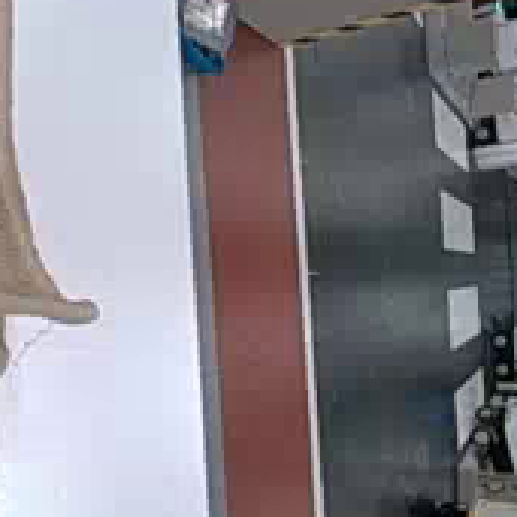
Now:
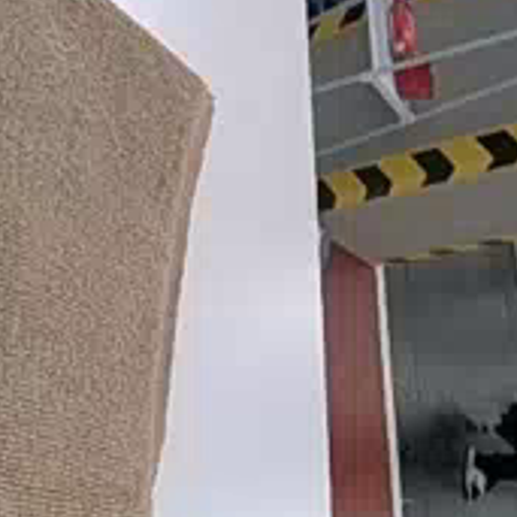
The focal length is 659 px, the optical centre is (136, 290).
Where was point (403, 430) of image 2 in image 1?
[311, 214]
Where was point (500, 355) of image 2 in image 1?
[405, 145]
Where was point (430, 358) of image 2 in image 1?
[338, 143]
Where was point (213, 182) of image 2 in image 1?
out of view
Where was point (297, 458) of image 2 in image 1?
[150, 86]
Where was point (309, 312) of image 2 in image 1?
out of view
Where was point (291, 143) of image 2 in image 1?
out of view
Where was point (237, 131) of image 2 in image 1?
out of view
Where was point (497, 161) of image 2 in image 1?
out of view
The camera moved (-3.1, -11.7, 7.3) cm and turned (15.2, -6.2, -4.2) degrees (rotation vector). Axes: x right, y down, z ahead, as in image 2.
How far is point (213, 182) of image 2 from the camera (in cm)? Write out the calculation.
Match in image 1: out of view, so can't triangulate
Estimated depth ≈ 37.4 cm
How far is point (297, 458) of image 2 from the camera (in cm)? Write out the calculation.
Match in image 1: (150, 86)
Lens distortion: small
Corrected for the turn = (150, 86) rotated by (-15.2, 6.2, 4.2) degrees = (228, 270)
Parallax in y = 270 − 458 = -188 px
Pixels from centre = 270 − 290 = -20 px
Depth = (focal length × move down − pixels from centre × move ahead) / parallax = (659 × (-11.7) − (-20) × 7.3) / (-188) = (-7710.3 − (-146)) / (-188) = -7564.3 / (-188) = 40.2 cm
